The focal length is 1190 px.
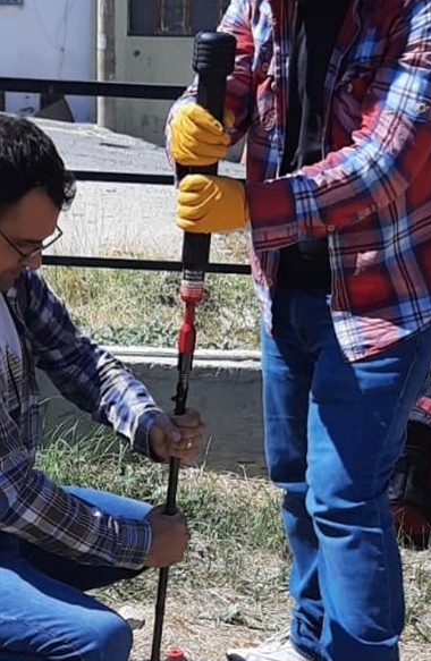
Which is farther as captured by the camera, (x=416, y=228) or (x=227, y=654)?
(x=227, y=654)

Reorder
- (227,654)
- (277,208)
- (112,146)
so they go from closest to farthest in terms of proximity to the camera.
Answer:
1. (277,208)
2. (227,654)
3. (112,146)

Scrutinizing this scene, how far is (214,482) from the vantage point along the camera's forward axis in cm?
410

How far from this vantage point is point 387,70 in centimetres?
234

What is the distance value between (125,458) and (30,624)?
1.60 meters

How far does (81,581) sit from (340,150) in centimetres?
123

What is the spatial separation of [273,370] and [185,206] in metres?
0.54

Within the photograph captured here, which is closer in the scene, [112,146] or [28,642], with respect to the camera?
[28,642]

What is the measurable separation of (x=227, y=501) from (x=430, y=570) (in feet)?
2.31

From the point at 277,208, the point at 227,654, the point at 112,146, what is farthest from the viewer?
the point at 112,146

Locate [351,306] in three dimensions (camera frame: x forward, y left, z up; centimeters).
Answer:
(248, -28, 5)

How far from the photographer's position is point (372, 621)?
2598mm

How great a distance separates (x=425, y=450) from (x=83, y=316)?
2.45m

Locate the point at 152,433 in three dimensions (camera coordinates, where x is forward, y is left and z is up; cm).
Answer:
(269, 14, -23)

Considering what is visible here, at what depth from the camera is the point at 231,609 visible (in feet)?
11.1

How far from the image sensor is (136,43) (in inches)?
822

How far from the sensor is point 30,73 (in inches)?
866

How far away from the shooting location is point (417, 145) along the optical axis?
91.7 inches

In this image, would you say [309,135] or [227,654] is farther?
[227,654]

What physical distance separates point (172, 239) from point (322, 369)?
21.5 feet

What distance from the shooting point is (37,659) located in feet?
8.22

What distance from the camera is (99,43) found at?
65.8ft

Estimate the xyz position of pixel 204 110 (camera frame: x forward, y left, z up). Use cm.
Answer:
(247, 2, 46)
